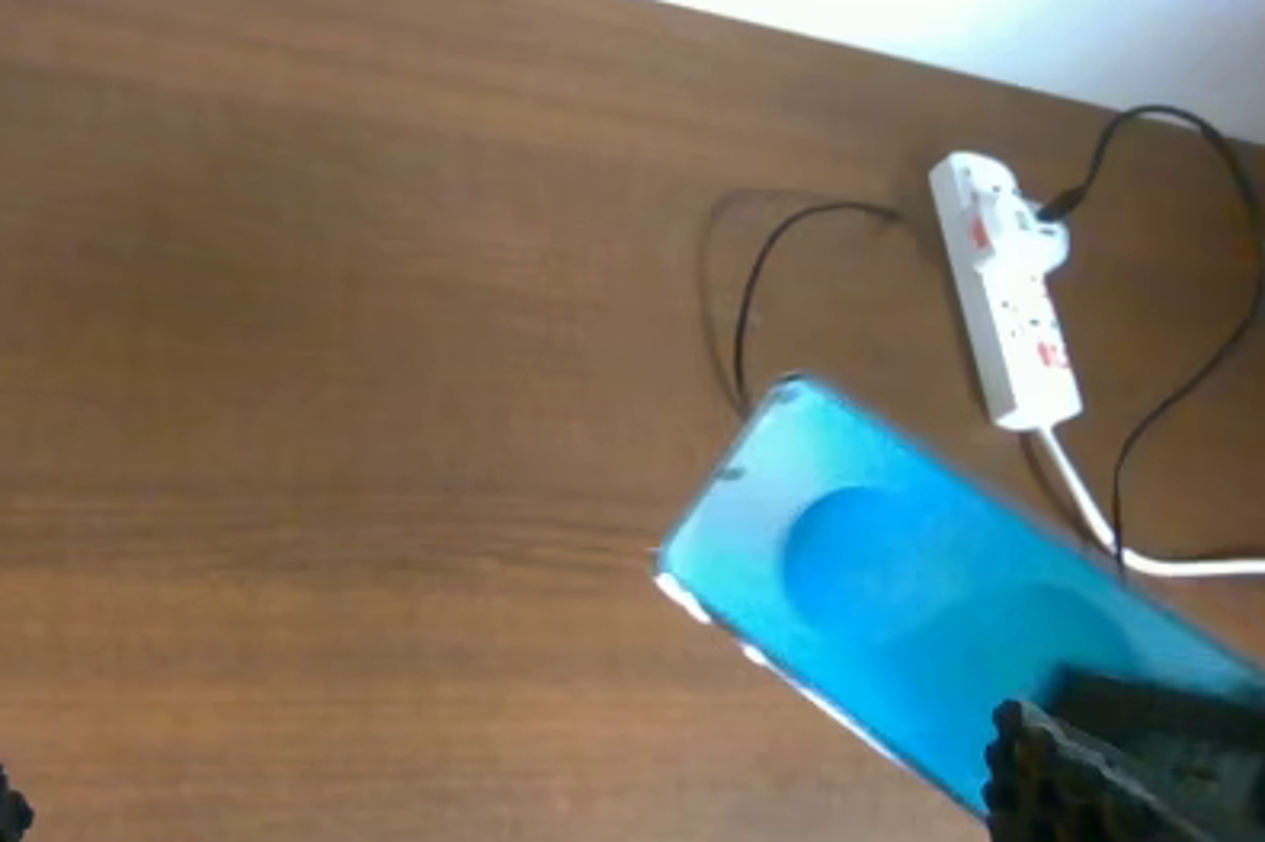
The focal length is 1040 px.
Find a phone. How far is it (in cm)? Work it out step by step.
Location: (885, 584)
Opposite edges: (890, 757), (1043, 532)
Apparent span = √((1043 − 890)² + (757 − 532)²) = 272 px
Actual span ≈ 7.0 cm
Distance from the camera = focal length × actual span ÷ apparent span = 1040 × 7.0 ÷ 272 = 26.8 cm
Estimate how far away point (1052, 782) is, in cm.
9.0
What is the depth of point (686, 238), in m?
0.663
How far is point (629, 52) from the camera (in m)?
0.710
